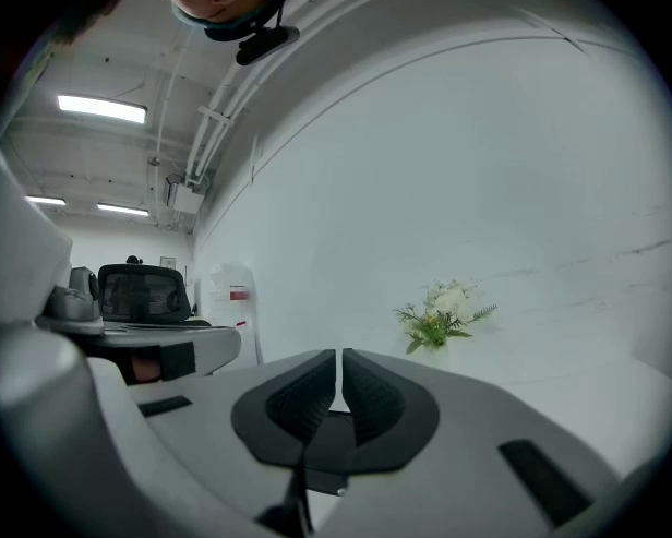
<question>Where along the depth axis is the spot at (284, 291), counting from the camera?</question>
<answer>87 cm</answer>
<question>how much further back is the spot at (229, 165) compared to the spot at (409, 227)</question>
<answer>150 cm</answer>
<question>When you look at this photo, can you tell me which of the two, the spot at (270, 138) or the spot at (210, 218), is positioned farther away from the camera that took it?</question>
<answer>The spot at (210, 218)</answer>
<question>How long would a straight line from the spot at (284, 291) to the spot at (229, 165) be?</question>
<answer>239 cm</answer>
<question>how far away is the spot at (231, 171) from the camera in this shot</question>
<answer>186 cm</answer>
